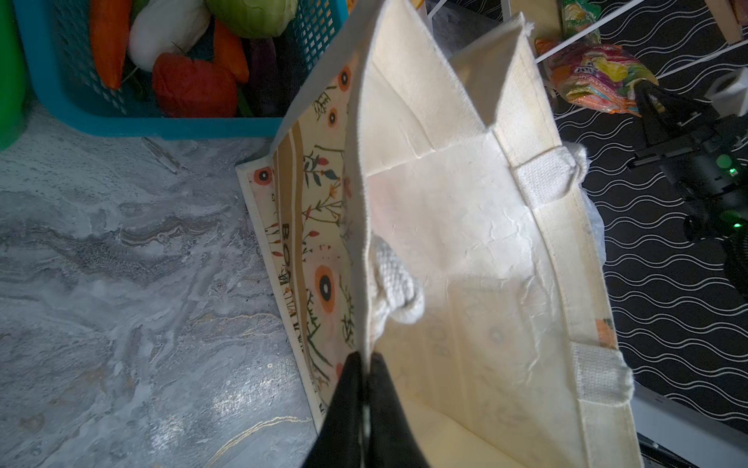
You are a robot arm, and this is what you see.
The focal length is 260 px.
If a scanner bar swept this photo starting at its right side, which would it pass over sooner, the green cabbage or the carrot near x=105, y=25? The green cabbage.
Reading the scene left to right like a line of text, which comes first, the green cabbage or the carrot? The carrot.
